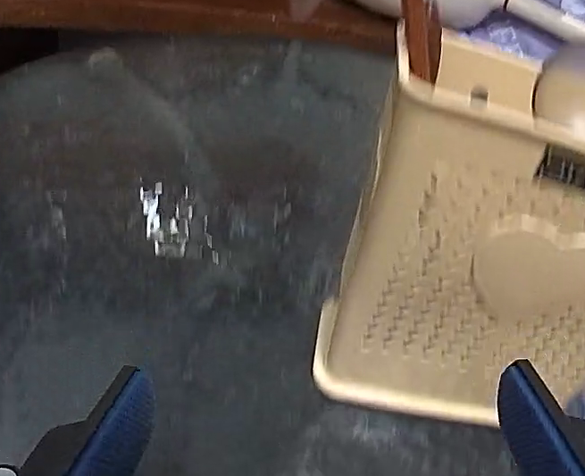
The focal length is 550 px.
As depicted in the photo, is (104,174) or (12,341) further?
(104,174)

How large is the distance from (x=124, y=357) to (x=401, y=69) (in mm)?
179

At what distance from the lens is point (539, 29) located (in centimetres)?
68.7

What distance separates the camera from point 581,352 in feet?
0.698

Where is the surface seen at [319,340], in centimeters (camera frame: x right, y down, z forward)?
(1.3, 5.1, 27.0)

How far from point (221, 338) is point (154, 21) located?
1.603 ft

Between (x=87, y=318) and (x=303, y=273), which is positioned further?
(x=303, y=273)

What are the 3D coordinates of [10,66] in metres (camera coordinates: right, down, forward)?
(-0.420, -0.248, 0.704)

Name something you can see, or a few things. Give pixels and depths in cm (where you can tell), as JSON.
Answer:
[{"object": "beige perforated utensil holder", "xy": [518, 239], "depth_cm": 17.7}, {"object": "round glass table", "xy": [62, 248]}]

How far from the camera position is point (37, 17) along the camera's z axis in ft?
1.942

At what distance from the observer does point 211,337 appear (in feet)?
0.874

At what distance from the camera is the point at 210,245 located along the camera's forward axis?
0.317 m

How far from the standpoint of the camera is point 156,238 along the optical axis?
31.3 centimetres

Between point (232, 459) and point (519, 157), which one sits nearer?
point (519, 157)

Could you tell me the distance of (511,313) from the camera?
200mm

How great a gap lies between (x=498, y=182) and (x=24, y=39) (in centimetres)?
76.6

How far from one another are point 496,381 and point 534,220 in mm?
96

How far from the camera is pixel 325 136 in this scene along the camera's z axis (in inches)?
17.40
